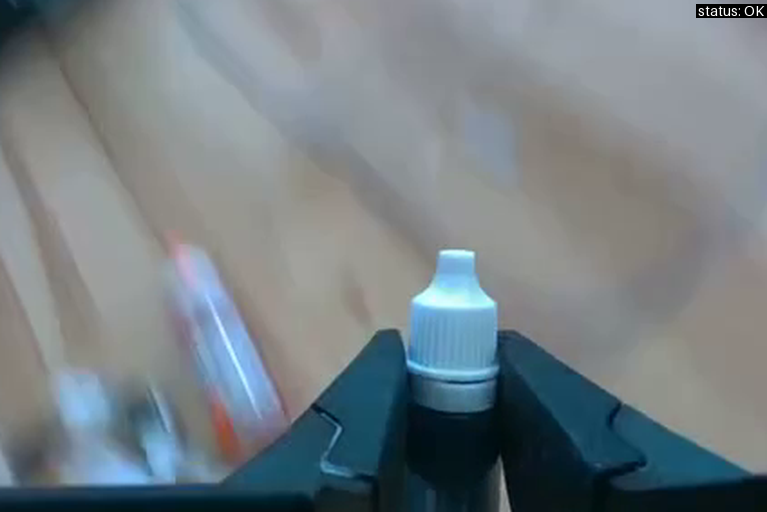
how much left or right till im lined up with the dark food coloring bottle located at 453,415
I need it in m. 0.003 meters to the left
